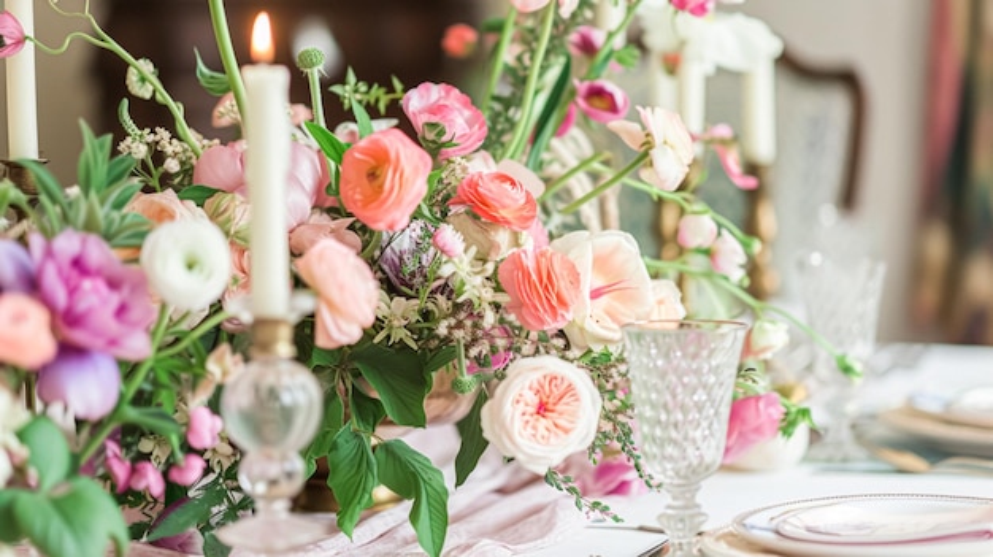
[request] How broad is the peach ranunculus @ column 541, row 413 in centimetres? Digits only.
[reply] 8
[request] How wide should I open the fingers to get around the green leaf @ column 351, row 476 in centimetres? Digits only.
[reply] 3
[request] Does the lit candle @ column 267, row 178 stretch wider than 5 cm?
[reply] no
